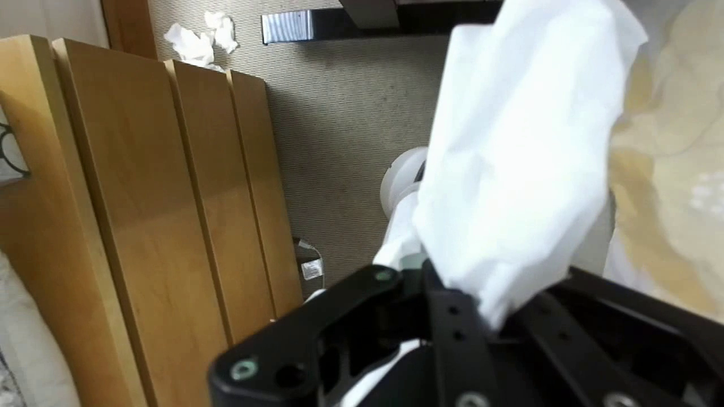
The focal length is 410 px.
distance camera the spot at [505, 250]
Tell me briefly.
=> Measured from the camera, the spot at [505, 250] is 4.1 inches away.
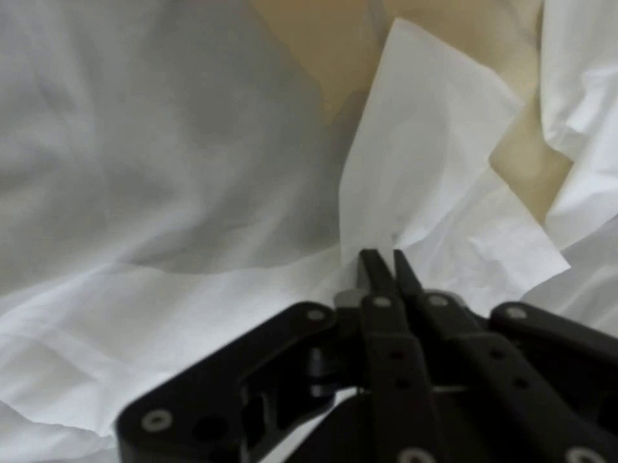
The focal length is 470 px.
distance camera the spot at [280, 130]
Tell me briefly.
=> Measured from the camera, the spot at [280, 130] is 6.5 inches away.
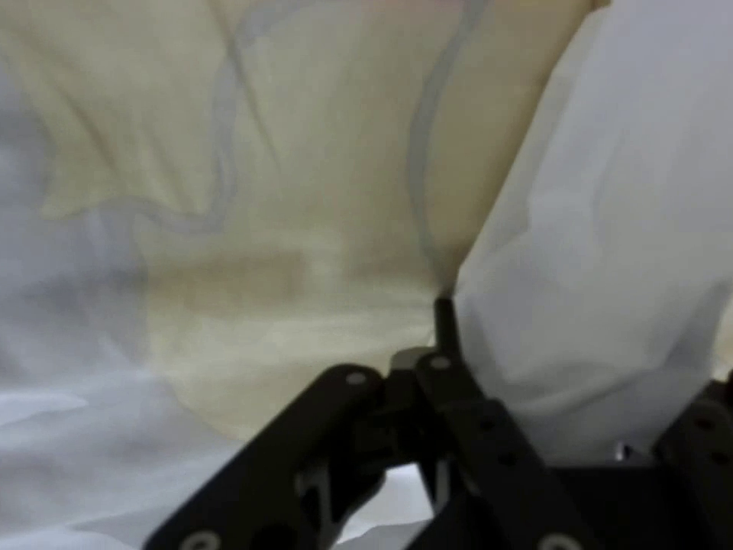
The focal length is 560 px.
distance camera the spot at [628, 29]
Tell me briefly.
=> Measured from the camera, the spot at [628, 29] is 4.7 inches away.
